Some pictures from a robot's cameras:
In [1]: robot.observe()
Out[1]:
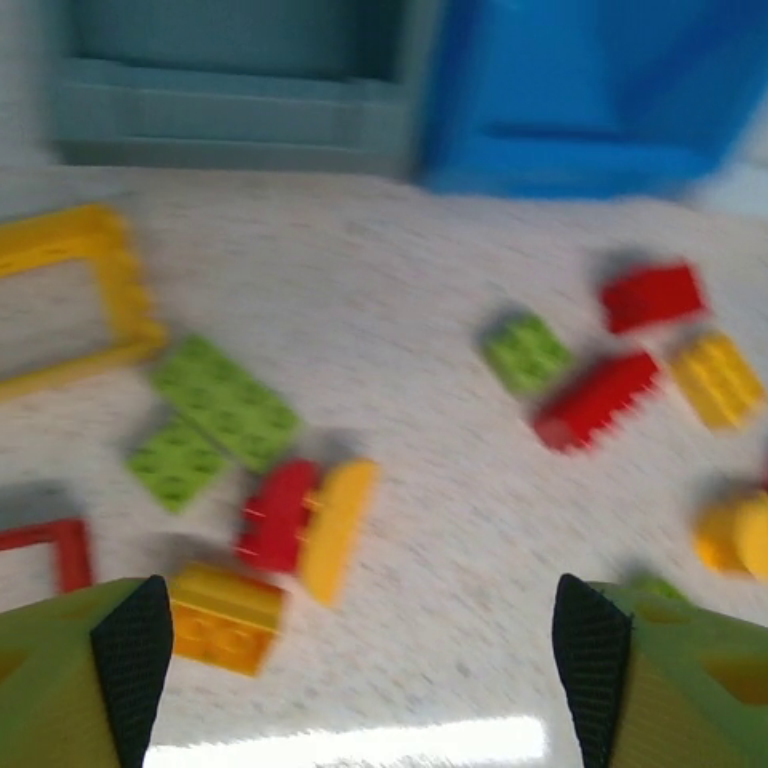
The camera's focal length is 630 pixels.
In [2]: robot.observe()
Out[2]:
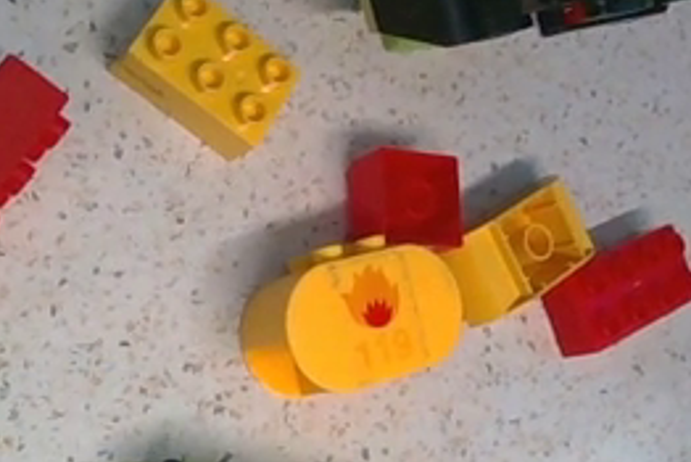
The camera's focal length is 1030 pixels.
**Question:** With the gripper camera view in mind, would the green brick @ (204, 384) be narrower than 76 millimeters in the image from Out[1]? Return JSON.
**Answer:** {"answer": true}

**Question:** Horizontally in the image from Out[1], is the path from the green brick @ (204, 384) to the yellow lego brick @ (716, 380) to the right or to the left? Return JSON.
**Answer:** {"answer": "right"}

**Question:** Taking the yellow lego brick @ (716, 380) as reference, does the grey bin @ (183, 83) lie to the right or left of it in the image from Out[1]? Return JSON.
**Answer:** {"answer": "left"}

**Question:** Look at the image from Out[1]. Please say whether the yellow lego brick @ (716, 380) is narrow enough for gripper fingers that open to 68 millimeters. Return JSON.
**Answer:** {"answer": true}

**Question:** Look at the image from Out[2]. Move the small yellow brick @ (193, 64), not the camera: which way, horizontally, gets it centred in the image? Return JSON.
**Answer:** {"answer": "right"}

